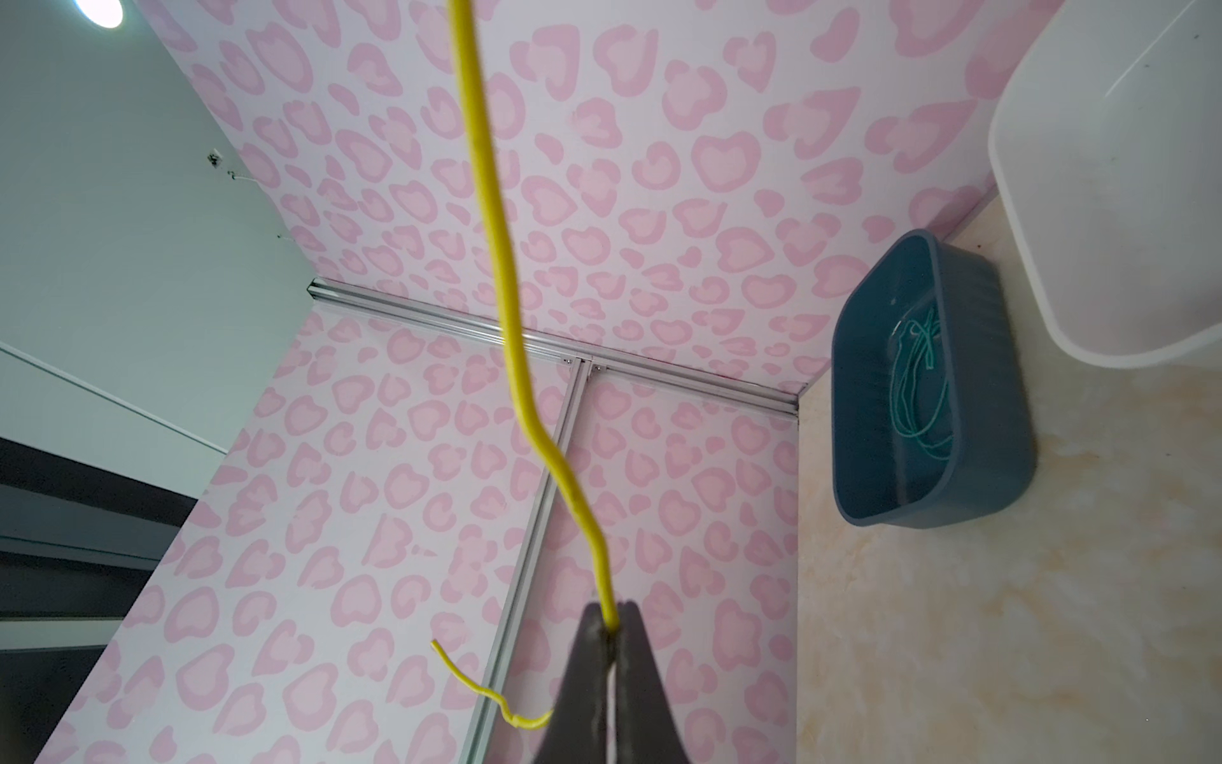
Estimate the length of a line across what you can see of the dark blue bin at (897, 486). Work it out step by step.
True size ≈ 17.2 cm
Opposite edges: (832, 380), (1020, 376)
Size in the image = √((1020 - 832)² + (380 - 376)²) = 188 px
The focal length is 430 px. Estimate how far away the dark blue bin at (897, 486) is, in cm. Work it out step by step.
Distance = focal length · true size / size in the image = 430 · 17.2 / 188 = 39.3 cm
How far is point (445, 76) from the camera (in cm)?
47.5
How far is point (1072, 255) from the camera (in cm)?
26.1
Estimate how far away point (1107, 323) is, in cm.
23.2
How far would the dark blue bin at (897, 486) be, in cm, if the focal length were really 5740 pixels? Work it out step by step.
Distance = focal length · true size / size in the image = 5740 · 17.2 / 188 = 525.1 cm
